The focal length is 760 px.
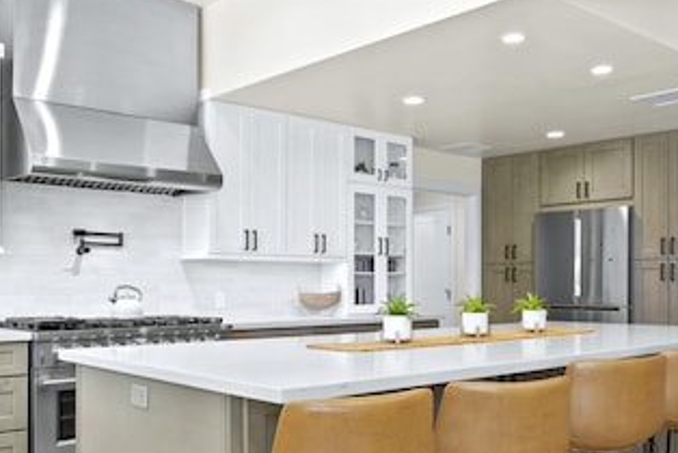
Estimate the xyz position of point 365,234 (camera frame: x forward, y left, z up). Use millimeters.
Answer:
(6256, -219, -71)

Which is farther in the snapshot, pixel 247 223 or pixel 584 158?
pixel 584 158

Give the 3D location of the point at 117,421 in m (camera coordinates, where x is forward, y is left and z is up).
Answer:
(2.65, 0.79, -0.70)

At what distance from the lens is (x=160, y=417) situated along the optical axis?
2427mm

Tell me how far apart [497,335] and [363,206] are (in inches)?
105

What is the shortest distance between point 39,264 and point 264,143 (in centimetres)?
175

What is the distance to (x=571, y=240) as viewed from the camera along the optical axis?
672cm

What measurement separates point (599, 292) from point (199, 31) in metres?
3.90

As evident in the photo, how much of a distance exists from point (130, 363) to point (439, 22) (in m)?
2.11

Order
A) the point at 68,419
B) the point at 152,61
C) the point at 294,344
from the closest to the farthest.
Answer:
the point at 294,344, the point at 68,419, the point at 152,61

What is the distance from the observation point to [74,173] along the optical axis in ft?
14.3

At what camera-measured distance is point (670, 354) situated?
9.65ft

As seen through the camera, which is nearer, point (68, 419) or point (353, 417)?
point (353, 417)

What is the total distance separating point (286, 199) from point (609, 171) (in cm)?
290

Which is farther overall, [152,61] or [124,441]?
[152,61]

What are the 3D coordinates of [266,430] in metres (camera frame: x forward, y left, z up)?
(2.21, 0.22, -0.61)

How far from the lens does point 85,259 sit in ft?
16.1

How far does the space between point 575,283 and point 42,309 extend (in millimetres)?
4384

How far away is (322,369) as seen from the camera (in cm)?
233

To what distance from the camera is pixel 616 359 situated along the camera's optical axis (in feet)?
9.10

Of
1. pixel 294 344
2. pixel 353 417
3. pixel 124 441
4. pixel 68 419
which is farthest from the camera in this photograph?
pixel 68 419

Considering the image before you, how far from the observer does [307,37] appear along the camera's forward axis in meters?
4.31

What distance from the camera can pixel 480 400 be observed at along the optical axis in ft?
7.04
